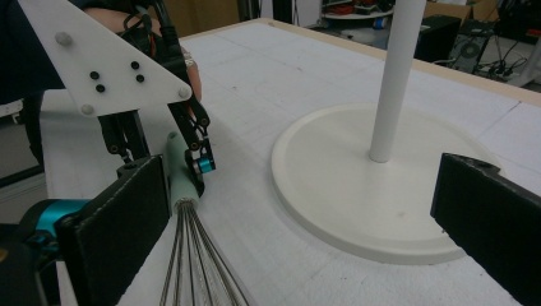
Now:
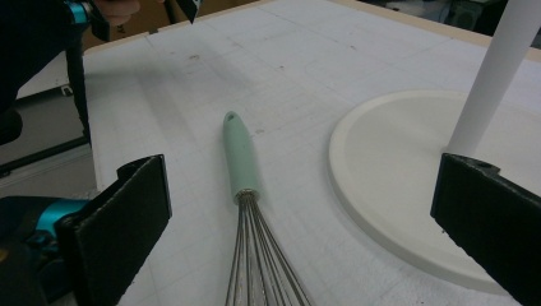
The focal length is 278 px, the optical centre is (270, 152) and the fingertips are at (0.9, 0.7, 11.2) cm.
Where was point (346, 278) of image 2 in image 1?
[282, 265]
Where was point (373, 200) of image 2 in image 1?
[308, 198]
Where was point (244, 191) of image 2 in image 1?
[182, 200]
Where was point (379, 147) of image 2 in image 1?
[315, 153]
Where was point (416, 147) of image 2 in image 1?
[346, 151]
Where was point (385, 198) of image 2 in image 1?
[319, 195]
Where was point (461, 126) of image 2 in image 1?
[377, 131]
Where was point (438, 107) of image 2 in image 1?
[366, 117]
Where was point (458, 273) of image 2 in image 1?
[378, 251]
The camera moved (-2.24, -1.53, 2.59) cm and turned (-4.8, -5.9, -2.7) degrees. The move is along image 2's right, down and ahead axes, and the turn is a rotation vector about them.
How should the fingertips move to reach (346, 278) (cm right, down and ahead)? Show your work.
In image 1: (282, 265)
Lens distortion: small
Without the rotation = (282, 265) rotated by (4.8, 5.9, 2.7) degrees = (305, 241)
Shift in x = 305 − 346 = -41 px
Pixels from centre = 305 − 270 = 35 px
Depth = (focal length × move right − pixels from centre × move ahead) ÷ shift = (278 × (-2.24) − 35 × 2.59) ÷ (-41) = (-622.72 − 90.65) ÷ (-41) = -713.37 ÷ (-41) = 17.4 cm
Right of the camera = (x − centre x) × depth ÷ focal length = (346 − 270) × 17.4 ÷ 278 = 4.8 cm
Down from the camera = (y − centre y) × depth ÷ focal length = (278 − 152) × 17.4 ÷ 278 = 7.9 cm
Offset = (right, down, depth) − fingertips = (4.8, 7.9, 17.4) − (0.9, 0.7, 11.2) = (3.9, 7.2, 6.2) cm
Would closing now pinch that exact spot? no
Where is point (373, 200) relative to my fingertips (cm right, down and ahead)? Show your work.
In image 1: (308, 198)
Lens distortion: small
Without the rotation = (308, 198) rotated by (4.8, 5.9, 2.7) degrees = (335, 177)
Shift in x = 335 − 373 = -38 px
Pixels from centre = 335 − 270 = 65 px
Depth = (focal length × move right − pixels from centre × move ahead) ÷ shift = (278 × (-2.24) − 65 × 2.59) ÷ (-38) = (-622.72 − 168.35) ÷ (-38) = -791.07 ÷ (-38) = 20.8 cm
Right of the camera = (x − centre x) × depth ÷ focal length = (373 − 270) × 20.8 ÷ 278 = 7.7 cm
Down from the camera = (y − centre y) × depth ÷ focal length = (200 − 152) × 20.8 ÷ 278 = 3.6 cm
Offset = (right, down, depth) − fingertips = (7.7, 3.6, 20.8) − (0.9, 0.7, 11.2) = (6.8, 2.9, 9.6) cm
Would closing now pinch that exact spot? no
